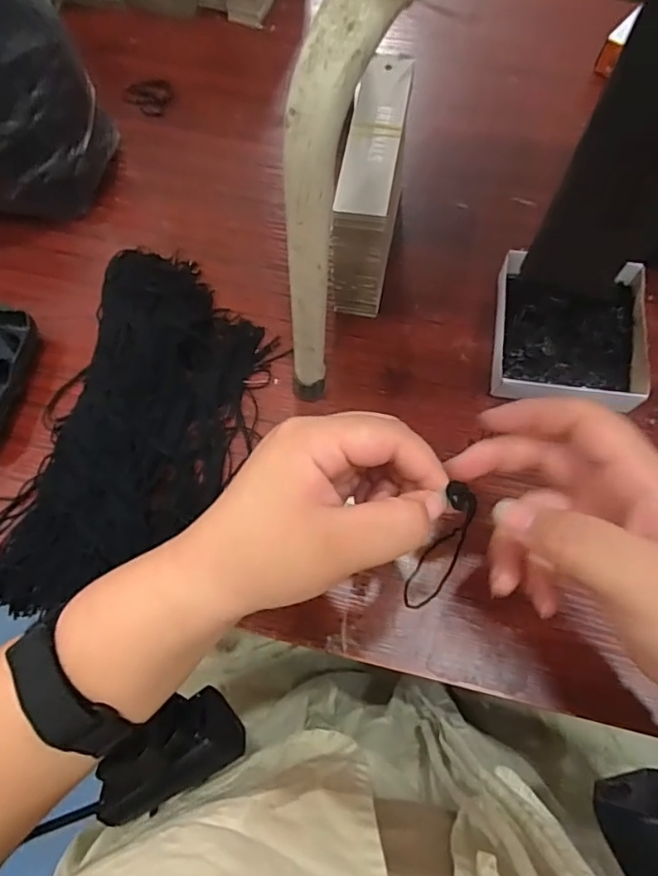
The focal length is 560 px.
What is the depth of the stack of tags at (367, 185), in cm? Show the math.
Edge pixels: (393, 55), (346, 313)
Physical span ≈ 18.5 cm
Span in the image = sqrt((393 - 346)^2 + (313 - 55)^2) = 262 px
Distance = focal length * physical span / span in the image = 560 * 18.5 / 262 = 39.5 cm
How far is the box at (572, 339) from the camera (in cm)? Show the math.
Edge pixels: (520, 250), (520, 399)
Physical span ≈ 10.6 cm
Span in the image = 399 - 250 = 149 px
Distance = focal length * physical span / span in the image = 560 * 10.6 / 149 = 39.8 cm
